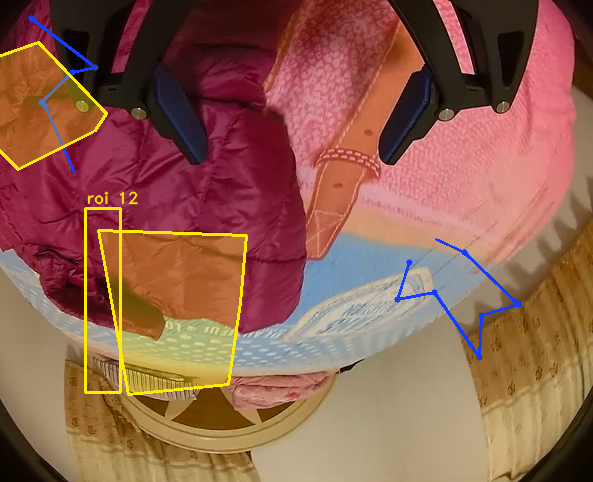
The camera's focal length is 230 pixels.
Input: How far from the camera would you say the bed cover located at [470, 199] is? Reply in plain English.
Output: Seen from the camera, the bed cover located at [470, 199] lies at a depth of 22.5 cm.
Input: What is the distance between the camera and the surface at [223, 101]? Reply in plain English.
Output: Along the camera's viewing axis, the surface at [223, 101] is 10.9 cm out.
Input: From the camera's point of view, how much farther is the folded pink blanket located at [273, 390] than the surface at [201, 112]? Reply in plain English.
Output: How much farther the folded pink blanket located at [273, 390] is than the surface at [201, 112] from the camera: 87.4 cm.
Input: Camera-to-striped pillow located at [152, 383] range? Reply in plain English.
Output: In camera coordinates, the striped pillow located at [152, 383] has a depth of 84.4 cm.
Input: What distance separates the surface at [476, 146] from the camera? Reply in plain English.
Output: The camera is separated from the surface at [476, 146] by 16.8 cm.
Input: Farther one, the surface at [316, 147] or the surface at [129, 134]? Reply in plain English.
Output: For the surface at [316, 147] versus the surface at [129, 134], the deeper object is the surface at [316, 147].
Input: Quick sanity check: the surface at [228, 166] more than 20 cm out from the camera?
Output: No
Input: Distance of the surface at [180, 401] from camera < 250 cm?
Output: Yes
